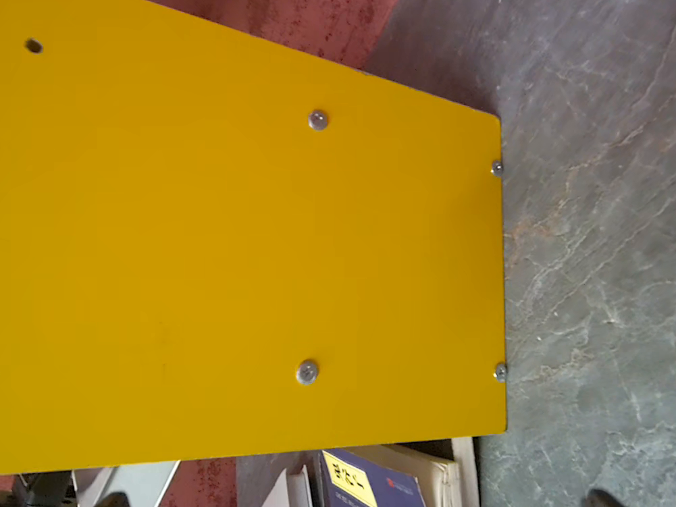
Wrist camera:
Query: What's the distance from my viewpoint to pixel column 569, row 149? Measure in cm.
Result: 26.6 cm
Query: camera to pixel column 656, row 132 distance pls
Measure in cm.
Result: 22.2 cm
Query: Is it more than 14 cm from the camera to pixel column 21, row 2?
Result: Yep
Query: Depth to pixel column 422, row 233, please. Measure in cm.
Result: 27.6 cm
